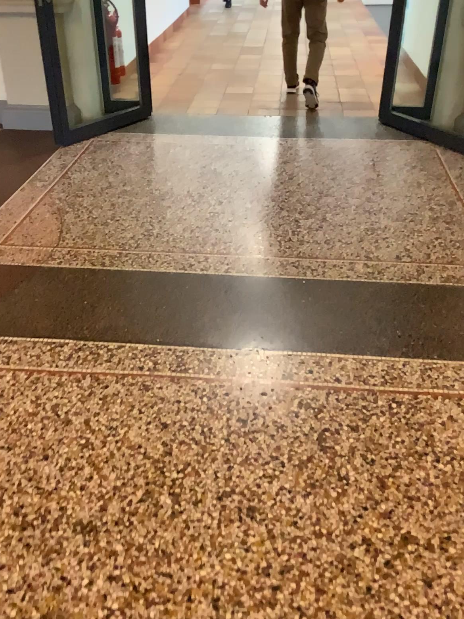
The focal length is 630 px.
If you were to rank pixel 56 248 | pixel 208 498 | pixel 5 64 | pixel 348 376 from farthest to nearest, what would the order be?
pixel 5 64 → pixel 56 248 → pixel 348 376 → pixel 208 498

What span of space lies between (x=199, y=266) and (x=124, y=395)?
92cm

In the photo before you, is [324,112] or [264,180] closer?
[264,180]

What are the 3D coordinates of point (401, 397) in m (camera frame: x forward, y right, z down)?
(2.15, 0.57, 0.30)

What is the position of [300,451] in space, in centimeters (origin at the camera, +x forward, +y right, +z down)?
(194, 21, 43)

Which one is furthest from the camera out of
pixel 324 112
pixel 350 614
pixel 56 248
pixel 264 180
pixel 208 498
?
pixel 324 112

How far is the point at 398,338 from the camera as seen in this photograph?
244cm

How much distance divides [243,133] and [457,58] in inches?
61.0

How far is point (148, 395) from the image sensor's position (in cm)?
215

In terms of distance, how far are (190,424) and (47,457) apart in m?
0.45

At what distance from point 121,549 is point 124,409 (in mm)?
524

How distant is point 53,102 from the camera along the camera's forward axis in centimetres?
418

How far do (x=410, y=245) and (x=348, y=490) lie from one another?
5.26 feet

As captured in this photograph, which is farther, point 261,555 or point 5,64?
point 5,64

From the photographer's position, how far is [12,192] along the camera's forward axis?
3627 mm

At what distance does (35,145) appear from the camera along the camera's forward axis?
14.2 feet

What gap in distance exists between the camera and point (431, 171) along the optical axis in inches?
155

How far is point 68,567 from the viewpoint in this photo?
1608 mm

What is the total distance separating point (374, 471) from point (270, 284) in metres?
1.09

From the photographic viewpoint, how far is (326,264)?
9.60 ft

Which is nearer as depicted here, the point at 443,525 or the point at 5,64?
the point at 443,525

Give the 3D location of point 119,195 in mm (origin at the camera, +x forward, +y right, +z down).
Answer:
(3585, -651, -656)

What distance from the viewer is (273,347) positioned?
2.38 metres
